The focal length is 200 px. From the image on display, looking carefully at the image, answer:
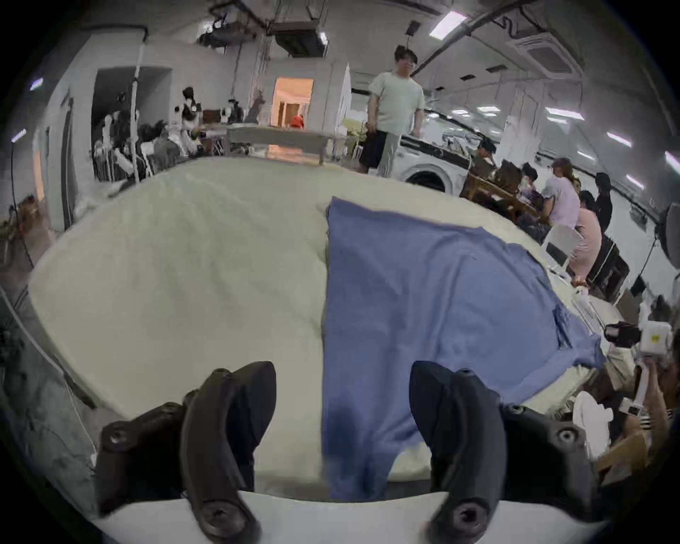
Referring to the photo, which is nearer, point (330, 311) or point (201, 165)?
point (330, 311)

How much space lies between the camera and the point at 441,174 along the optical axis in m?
1.239

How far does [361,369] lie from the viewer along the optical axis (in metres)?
0.173

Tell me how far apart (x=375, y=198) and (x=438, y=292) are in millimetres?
394

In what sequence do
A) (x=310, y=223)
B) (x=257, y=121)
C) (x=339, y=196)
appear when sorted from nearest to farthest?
1. (x=310, y=223)
2. (x=339, y=196)
3. (x=257, y=121)

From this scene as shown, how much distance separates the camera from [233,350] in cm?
16.0

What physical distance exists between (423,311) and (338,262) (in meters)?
0.128

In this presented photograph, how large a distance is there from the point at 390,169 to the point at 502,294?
1284 millimetres

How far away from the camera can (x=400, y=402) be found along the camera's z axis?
15.2 centimetres

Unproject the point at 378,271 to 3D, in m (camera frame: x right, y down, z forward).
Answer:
(0.052, -0.001, 0.273)

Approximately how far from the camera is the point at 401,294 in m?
0.247

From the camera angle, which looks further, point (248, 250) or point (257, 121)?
point (257, 121)

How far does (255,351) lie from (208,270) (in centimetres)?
13.1

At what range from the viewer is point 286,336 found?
0.184m

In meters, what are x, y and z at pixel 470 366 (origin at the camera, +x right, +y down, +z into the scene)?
(0.147, 0.107, 0.182)

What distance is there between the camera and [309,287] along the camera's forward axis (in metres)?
0.237

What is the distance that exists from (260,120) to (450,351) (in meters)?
1.366

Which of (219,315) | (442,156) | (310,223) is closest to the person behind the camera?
(219,315)

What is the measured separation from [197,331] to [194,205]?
31.9 centimetres

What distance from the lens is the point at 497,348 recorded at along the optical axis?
0.643 feet

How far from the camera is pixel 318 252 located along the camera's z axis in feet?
0.957

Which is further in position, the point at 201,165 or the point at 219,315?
the point at 201,165

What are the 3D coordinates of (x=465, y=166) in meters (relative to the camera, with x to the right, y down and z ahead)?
(0.927, -0.790, 1.180)
